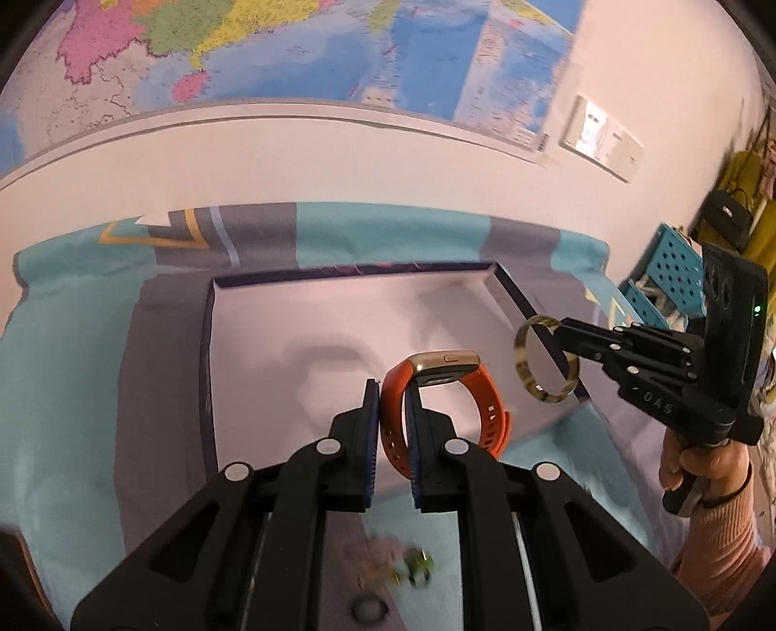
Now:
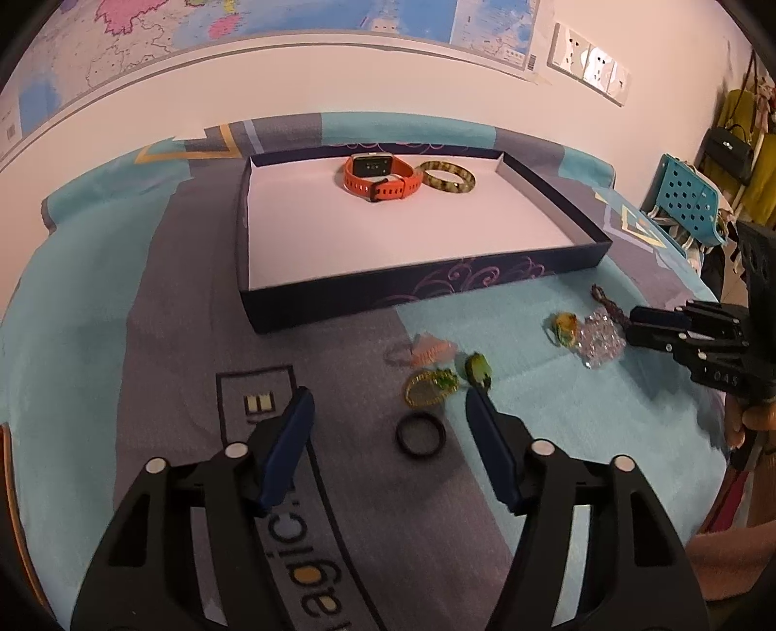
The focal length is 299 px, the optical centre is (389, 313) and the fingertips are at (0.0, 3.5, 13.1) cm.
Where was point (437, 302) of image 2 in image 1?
[395, 501]
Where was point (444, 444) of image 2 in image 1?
[388, 615]
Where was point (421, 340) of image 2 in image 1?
[377, 539]
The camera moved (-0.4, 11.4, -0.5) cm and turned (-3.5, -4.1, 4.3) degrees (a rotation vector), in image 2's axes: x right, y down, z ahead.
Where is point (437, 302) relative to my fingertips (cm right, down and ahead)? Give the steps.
Same point in image 1: (395, 501)
Lens distortion: too large to triangulate
Estimated depth ≈ 17.8 cm
Right of the camera = (x − centre x) × depth ÷ focal length = (437 − 389) × 17.8 ÷ 299 = 2.9 cm
Down from the camera = (y − centre y) × depth ÷ focal length = (302 − 313) × 17.8 ÷ 299 = -0.7 cm
Offset = (right, down, depth) − fingertips = (2.9, -0.7, 17.8) − (0.0, 3.5, 13.1) = (2.9, -4.2, 4.7) cm
Between the fingers? no
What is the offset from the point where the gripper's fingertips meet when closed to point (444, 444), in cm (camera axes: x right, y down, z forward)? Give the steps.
Same point in image 1: (388, 615)
Lens distortion: too large to triangulate
Estimated depth ≈ 12.3 cm
Right of the camera ≈ 2.5 cm
Down from the camera ≈ 5.9 cm
Offset = (right, down, depth) − fingertips = (2.5, 5.9, 12.3) − (0.0, 3.5, 13.1) = (2.5, 2.4, -0.8) cm
Between the fingers? no
